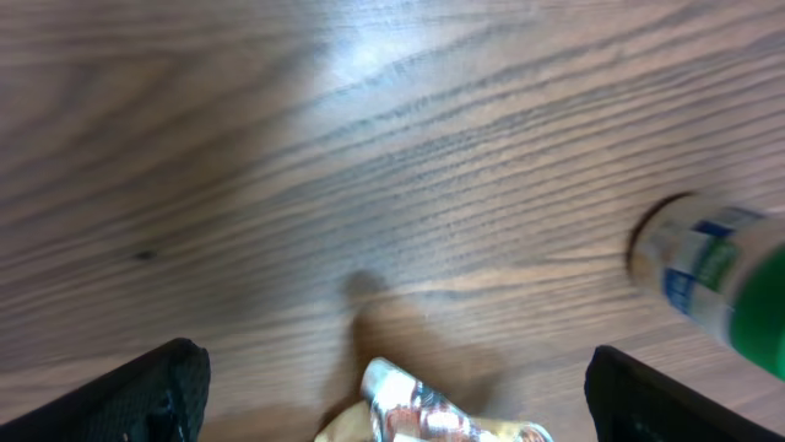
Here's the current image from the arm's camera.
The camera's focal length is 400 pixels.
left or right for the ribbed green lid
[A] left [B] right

[B]

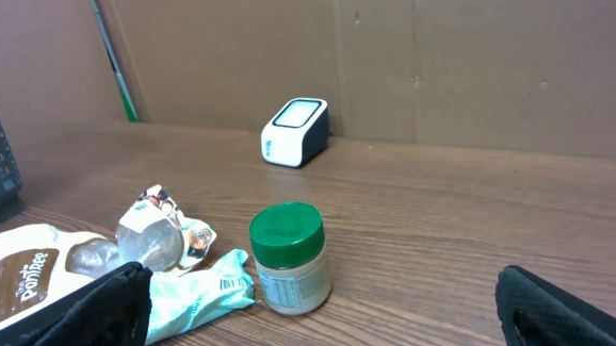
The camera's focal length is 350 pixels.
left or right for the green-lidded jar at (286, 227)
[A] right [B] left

[B]

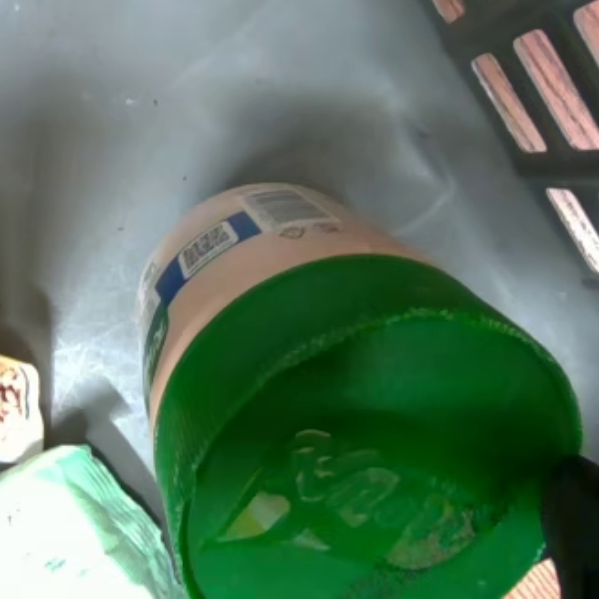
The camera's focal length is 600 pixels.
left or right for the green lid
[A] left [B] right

[B]

